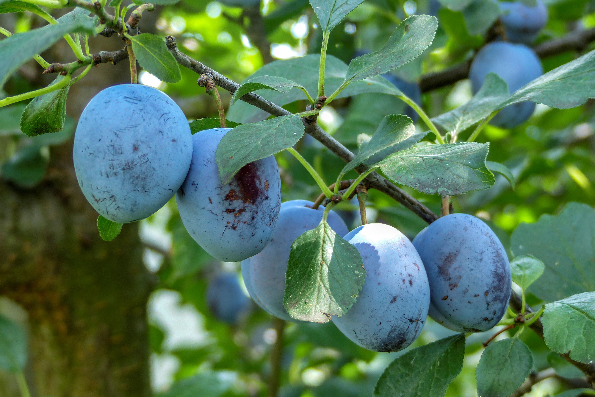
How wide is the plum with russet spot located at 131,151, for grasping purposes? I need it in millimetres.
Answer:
37 mm
